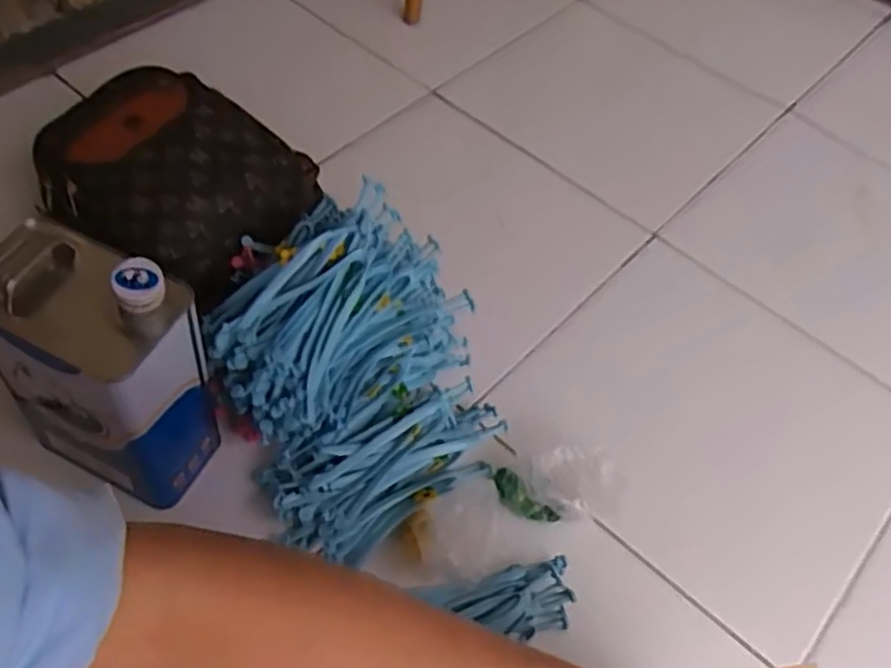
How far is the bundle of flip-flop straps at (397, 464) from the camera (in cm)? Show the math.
Edges: (281, 539), (467, 383)
Real size ≈ 24.4 cm
Apparent size = √((467 - 281)² + (539 - 383)²) = 243 px
Focal length ≈ 750 px
Depth = focal length × real size / apparent size = 750 × 24.4 / 243 = 75.3 cm
